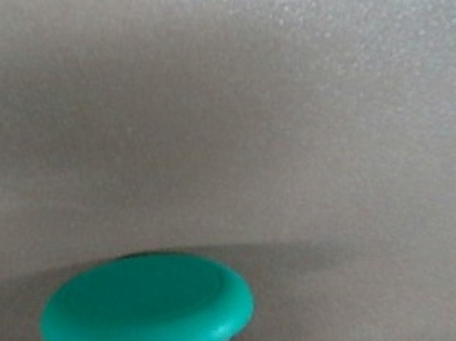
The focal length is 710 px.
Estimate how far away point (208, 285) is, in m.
0.133
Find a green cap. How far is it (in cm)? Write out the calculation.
Position in the image: (137, 318)
Opposite edges: (41, 318), (248, 318)
Span in pixels = 248 - 41 = 207 px
True span ≈ 3.8 cm
Distance = focal length × true span / span in pixels = 710 × 3.8 / 207 = 13.0 cm
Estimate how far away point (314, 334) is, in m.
0.151
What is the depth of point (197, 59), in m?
0.135
